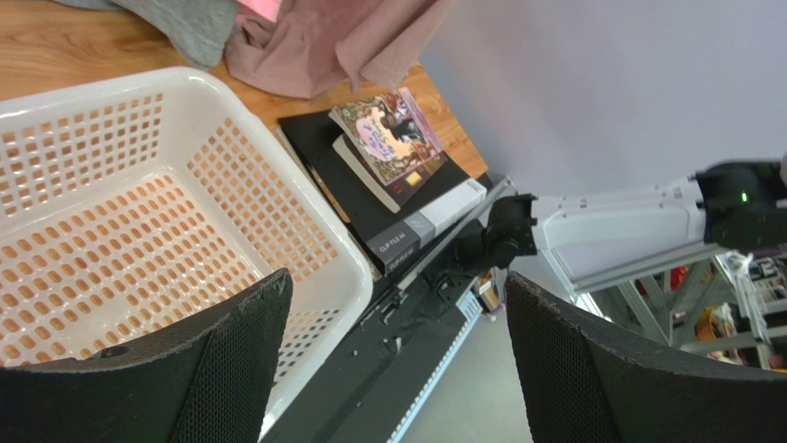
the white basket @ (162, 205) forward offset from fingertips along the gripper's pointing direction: 18 centimeters
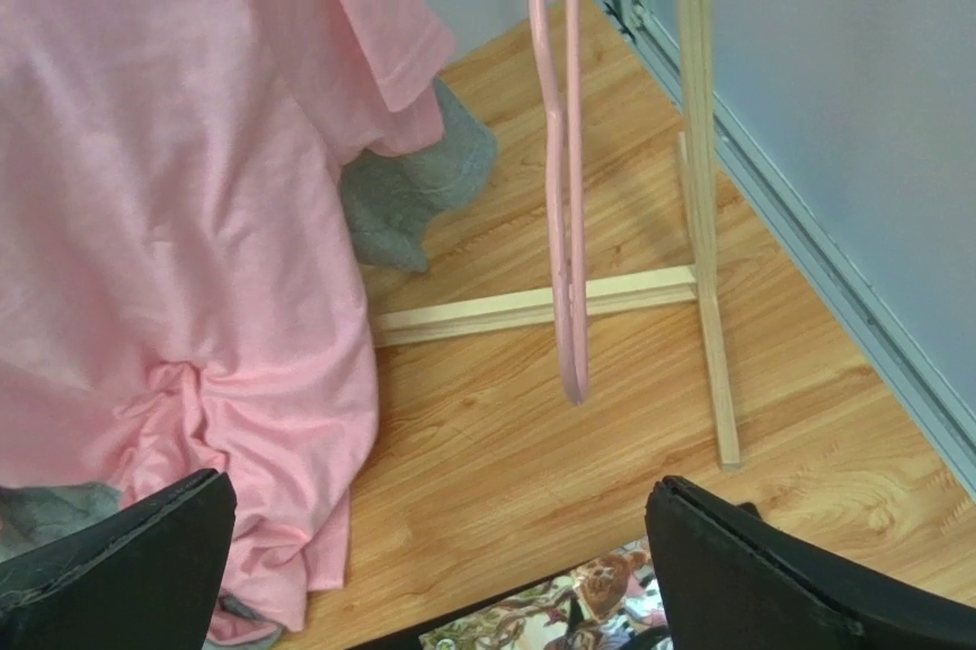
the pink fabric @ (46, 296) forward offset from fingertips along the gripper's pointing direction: 24 centimeters
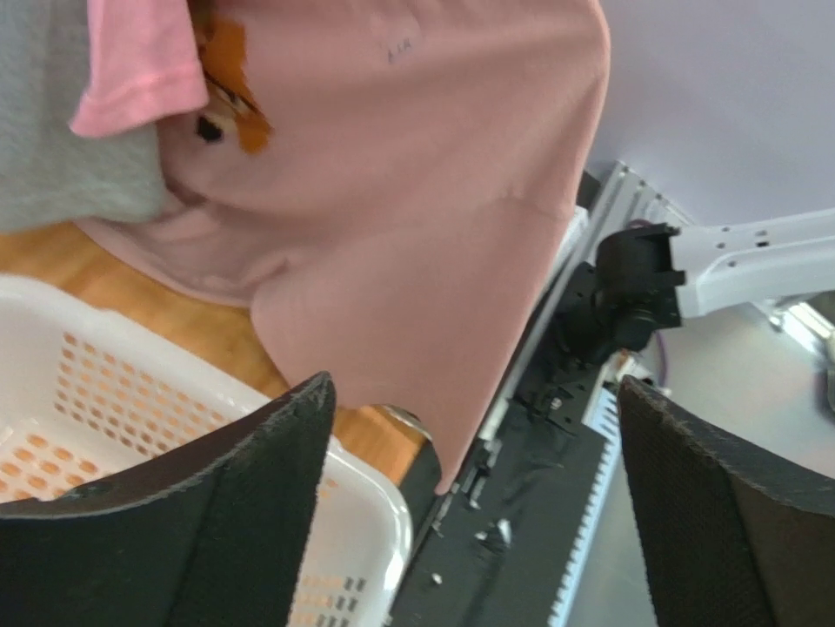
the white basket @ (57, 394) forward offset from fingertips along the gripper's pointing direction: 9 centimeters
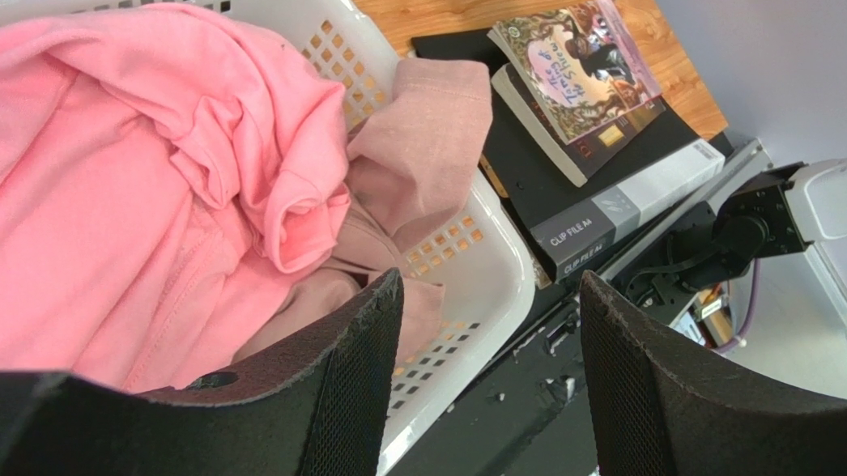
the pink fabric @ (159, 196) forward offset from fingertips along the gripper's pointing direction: 8 centimeters
